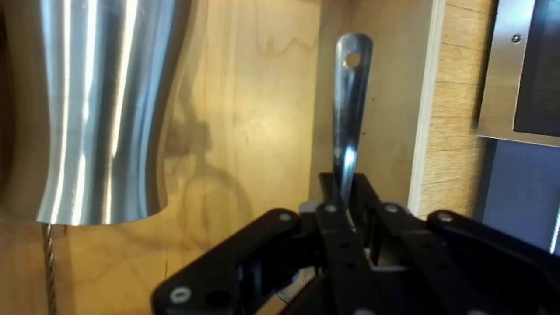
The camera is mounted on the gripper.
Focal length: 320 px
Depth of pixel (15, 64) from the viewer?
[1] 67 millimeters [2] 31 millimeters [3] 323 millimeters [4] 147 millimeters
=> [4] 147 millimeters
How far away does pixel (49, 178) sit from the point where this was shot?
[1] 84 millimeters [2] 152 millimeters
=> [2] 152 millimeters
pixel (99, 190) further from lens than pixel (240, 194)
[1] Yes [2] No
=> [2] No
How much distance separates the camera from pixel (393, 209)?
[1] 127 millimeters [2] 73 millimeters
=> [1] 127 millimeters
